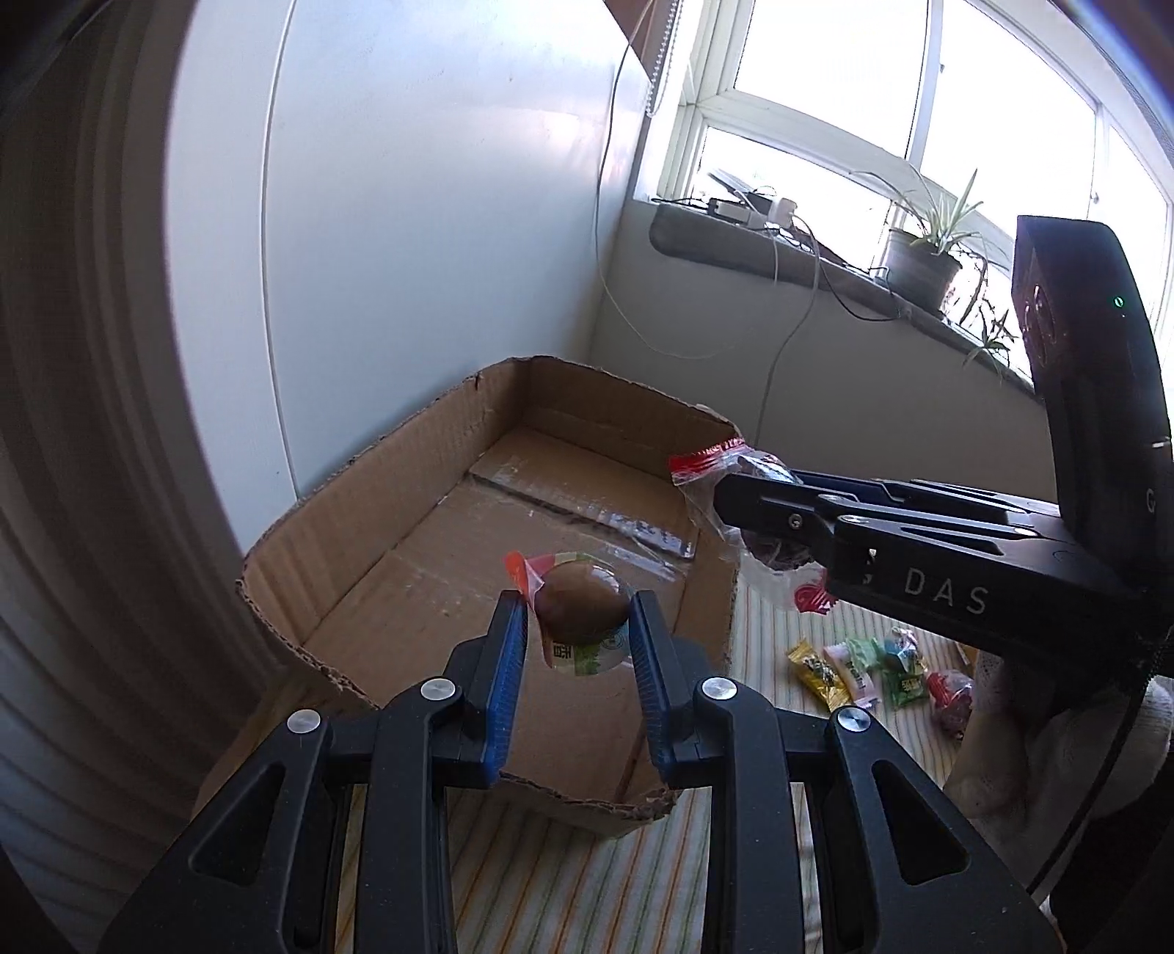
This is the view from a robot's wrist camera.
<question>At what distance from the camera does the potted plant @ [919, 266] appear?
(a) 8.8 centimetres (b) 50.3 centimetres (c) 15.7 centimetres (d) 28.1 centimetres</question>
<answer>b</answer>
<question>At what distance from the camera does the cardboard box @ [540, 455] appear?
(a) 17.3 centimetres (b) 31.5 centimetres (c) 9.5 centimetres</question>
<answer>b</answer>
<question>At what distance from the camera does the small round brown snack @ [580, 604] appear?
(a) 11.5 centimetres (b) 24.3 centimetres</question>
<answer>a</answer>
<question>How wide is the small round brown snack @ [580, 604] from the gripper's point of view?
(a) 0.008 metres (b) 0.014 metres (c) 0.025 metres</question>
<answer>c</answer>
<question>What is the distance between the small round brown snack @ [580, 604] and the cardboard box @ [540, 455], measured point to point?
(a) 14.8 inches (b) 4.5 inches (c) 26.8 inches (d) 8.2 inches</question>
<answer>d</answer>
